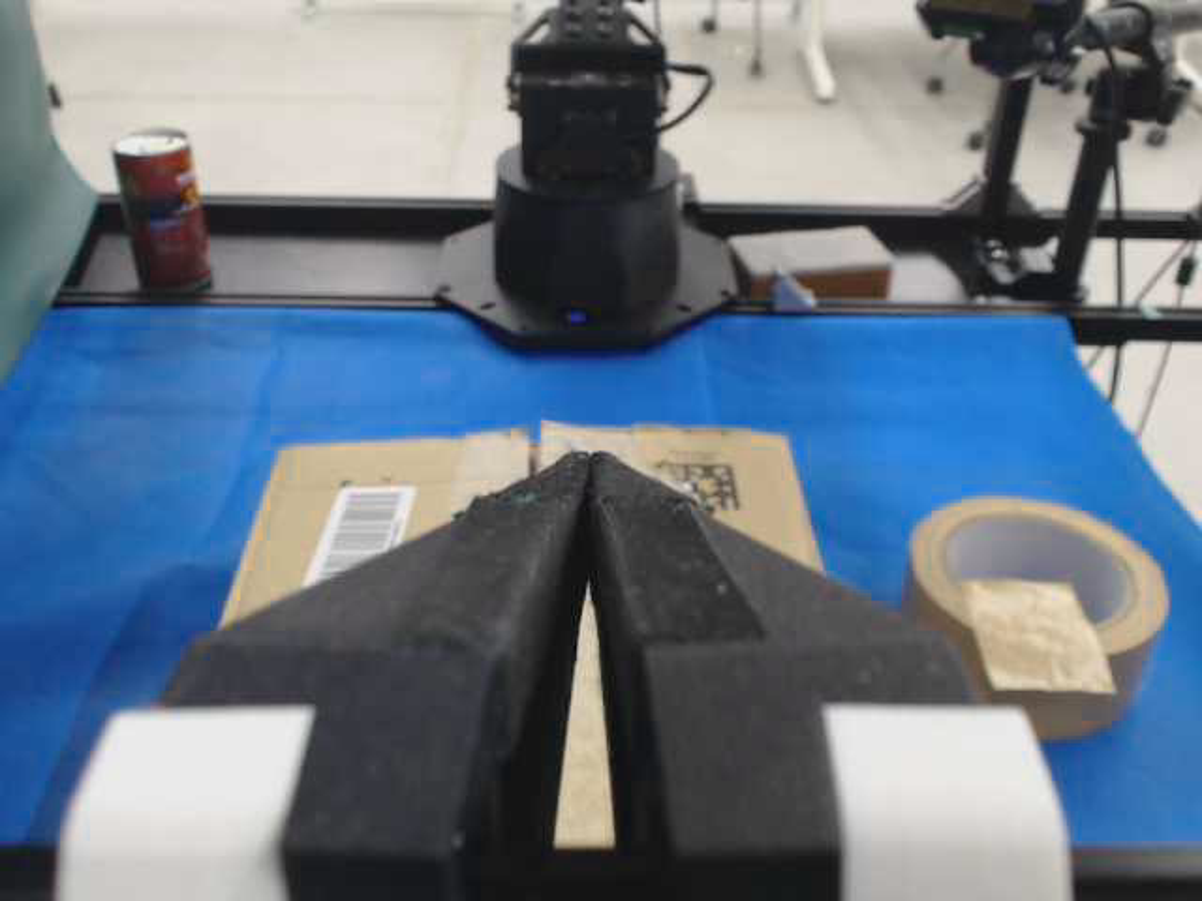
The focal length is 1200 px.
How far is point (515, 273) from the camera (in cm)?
80.1
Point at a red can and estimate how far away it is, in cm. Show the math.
Pixel: (162, 207)
Edges: (148, 132), (180, 293)
Span in the image = √((180 - 148)² + (293 - 132)²) = 164 px
Physical span ≈ 11.3 cm
Distance = focal length × physical span / span in the image = 1200 × 11.3 / 164 = 82.7 cm
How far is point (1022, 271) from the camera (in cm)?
87.5
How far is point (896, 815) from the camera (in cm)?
6.3
